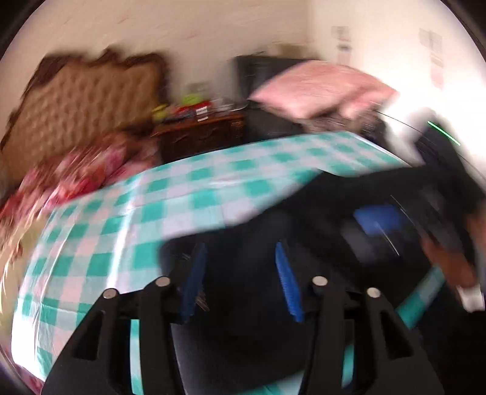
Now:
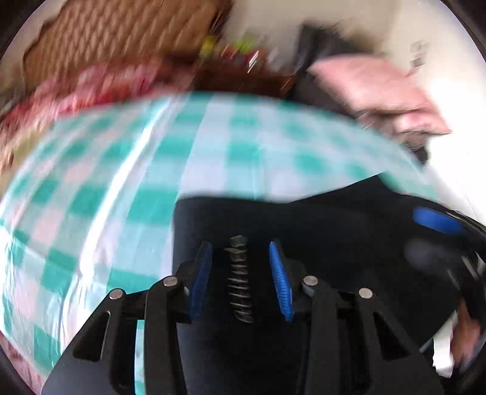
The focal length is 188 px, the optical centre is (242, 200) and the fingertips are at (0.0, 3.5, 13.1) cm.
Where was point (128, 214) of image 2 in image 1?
[132, 266]
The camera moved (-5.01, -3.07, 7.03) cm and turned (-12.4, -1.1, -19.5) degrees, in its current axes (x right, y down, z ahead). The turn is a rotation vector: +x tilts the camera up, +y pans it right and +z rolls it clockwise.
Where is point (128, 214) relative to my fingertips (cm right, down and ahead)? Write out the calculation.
Match in image 1: (132, 266)
Lens distortion: too large to triangulate
Depth by eye ≈ 19.4 cm
Right of the camera ≈ -13.6 cm
Down from the camera ≈ 1.6 cm
Offset = (right, down, depth) − fingertips = (-13.6, 1.6, 19.4) − (0.0, 3.5, 13.1) = (-13.6, -1.9, 6.3) cm
Between the fingers? no
